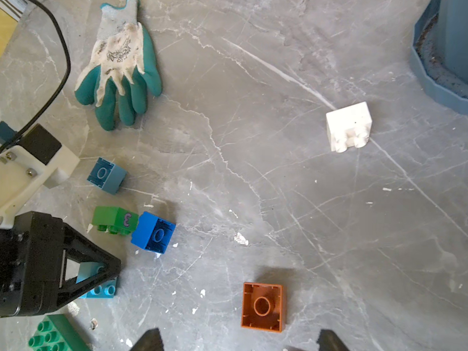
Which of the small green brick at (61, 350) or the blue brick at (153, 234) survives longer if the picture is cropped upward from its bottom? The blue brick.
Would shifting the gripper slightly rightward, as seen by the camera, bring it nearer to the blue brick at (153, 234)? No.
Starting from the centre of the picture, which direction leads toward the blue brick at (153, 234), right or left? Left.
